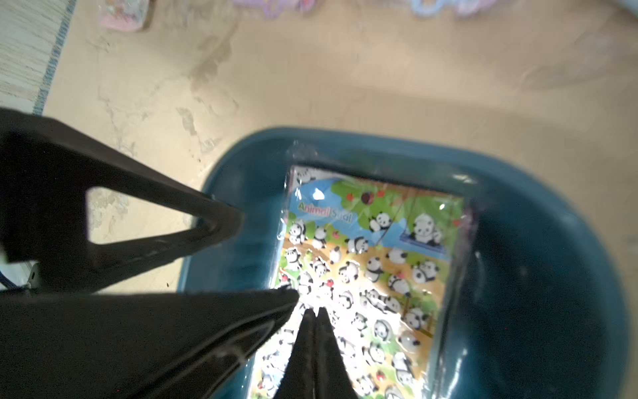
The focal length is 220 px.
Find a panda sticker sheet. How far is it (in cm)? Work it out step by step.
Position in the image: (369, 236)
Edge pixels: (273, 281), (438, 313)
Size in pixels = √((438 - 273)² + (313 - 281)²) = 168 px
Actual size ≈ 10.3 cm
Distance from the camera = focal length · actual size / size in pixels = 220 · 10.3 / 168 = 13.5 cm
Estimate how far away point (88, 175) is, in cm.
7.7
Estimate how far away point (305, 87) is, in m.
0.180
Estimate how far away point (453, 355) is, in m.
0.126
